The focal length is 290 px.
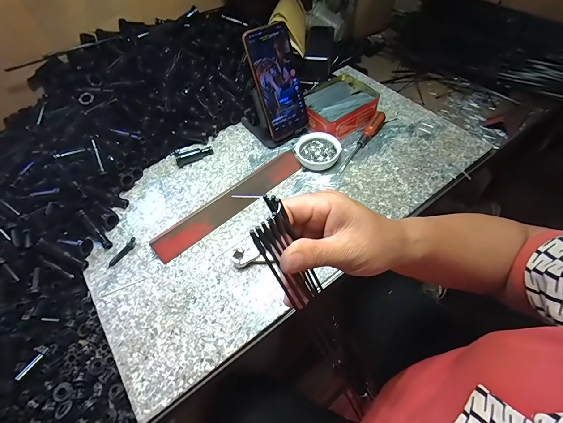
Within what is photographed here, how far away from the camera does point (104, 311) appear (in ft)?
1.254

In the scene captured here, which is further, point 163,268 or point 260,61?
point 260,61

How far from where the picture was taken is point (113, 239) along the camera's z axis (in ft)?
1.461

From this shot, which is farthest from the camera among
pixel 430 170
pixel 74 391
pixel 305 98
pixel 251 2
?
pixel 251 2

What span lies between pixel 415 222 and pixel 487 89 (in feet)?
1.753

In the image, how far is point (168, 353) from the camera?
0.347 metres

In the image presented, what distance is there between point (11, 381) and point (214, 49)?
59.6cm

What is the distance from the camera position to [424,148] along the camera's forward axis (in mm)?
512

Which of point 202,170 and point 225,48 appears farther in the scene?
point 225,48

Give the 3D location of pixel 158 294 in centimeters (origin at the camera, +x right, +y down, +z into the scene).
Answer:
(-16.4, 11.1, 39.0)

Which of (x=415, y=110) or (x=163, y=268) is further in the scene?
(x=415, y=110)

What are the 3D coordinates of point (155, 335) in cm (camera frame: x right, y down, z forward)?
(-15.5, 15.2, 36.0)

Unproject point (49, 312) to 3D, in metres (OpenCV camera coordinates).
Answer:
(-0.304, 0.133, 0.384)

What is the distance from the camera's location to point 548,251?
0.921 feet

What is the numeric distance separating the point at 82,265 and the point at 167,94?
33.7cm

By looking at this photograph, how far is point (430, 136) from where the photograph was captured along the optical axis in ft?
1.731

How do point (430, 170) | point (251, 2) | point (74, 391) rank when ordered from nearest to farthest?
point (74, 391) → point (430, 170) → point (251, 2)

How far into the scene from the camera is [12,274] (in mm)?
391

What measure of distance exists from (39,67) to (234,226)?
1.583ft

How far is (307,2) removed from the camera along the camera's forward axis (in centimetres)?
87.4

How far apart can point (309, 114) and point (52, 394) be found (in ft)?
1.748

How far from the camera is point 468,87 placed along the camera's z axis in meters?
0.639

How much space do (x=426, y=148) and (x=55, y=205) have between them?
1.973 feet
